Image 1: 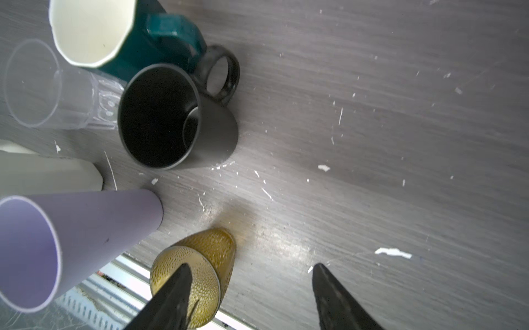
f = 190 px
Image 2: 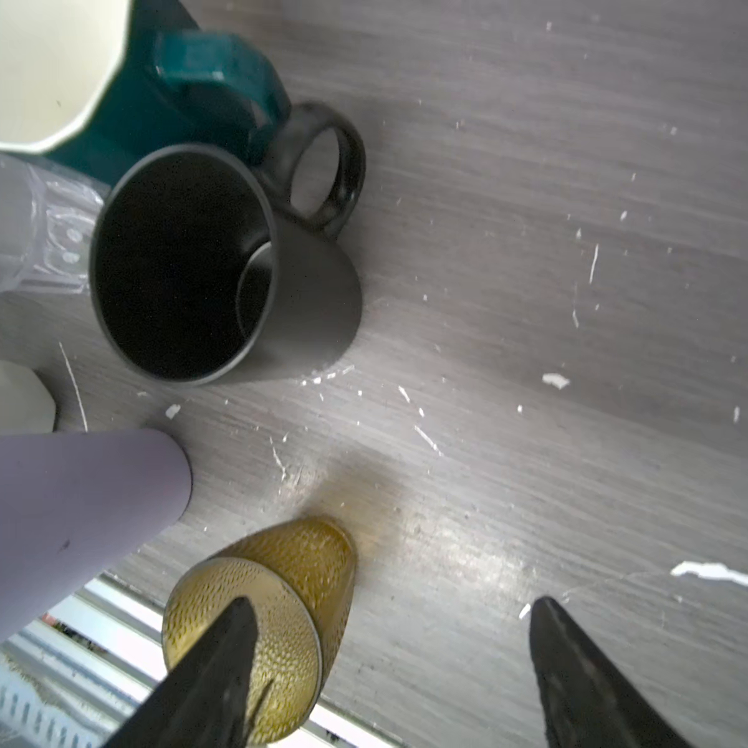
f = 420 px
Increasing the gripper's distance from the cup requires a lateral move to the right.
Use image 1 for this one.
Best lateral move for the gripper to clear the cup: right.
